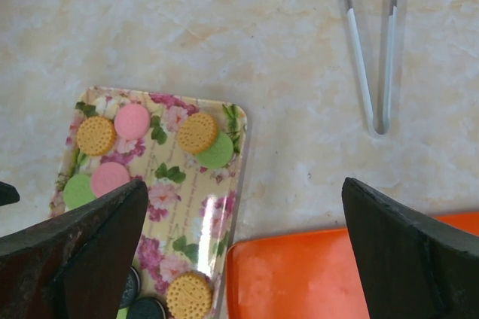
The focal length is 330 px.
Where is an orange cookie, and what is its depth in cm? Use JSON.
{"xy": [96, 131], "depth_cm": 38.6}
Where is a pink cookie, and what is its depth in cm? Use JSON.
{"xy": [132, 121], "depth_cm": 38.7}
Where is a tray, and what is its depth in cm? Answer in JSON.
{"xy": [183, 245], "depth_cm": 35.8}
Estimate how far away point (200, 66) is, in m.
0.397
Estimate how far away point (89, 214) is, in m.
0.097
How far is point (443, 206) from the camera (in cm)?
33.3
